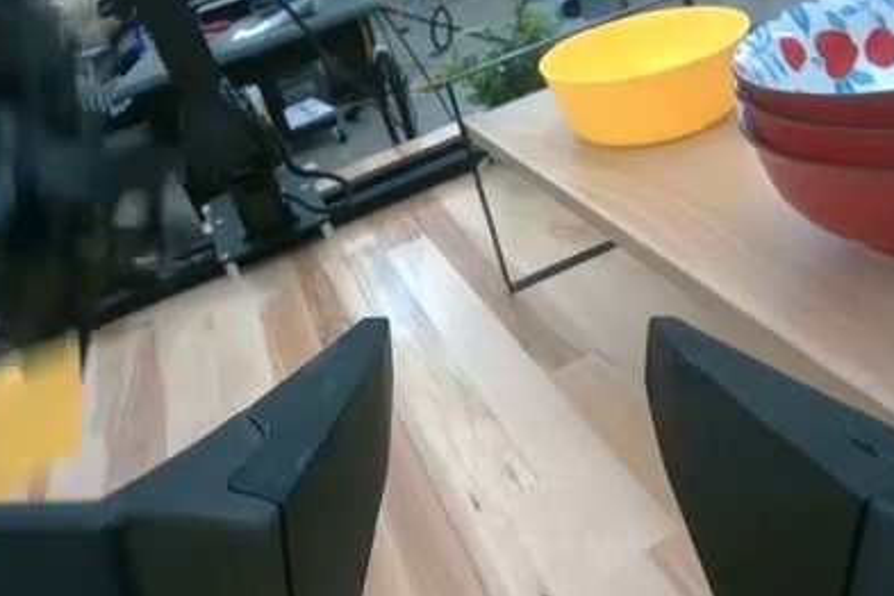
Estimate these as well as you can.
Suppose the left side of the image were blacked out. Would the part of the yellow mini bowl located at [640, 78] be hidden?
no
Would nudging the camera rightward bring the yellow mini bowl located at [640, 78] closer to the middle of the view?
yes
